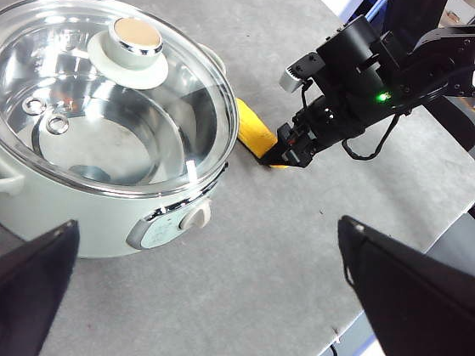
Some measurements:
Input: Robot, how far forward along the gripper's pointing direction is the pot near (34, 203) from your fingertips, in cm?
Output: About 15.1 cm
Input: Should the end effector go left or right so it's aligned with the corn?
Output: Right
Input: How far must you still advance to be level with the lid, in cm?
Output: About 33.2 cm
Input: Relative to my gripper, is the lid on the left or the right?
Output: Left
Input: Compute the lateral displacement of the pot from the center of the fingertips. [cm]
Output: Left by 13.4 cm
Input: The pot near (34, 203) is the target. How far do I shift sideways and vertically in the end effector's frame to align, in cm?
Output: Left by 13.4 cm, then down by 6.9 cm
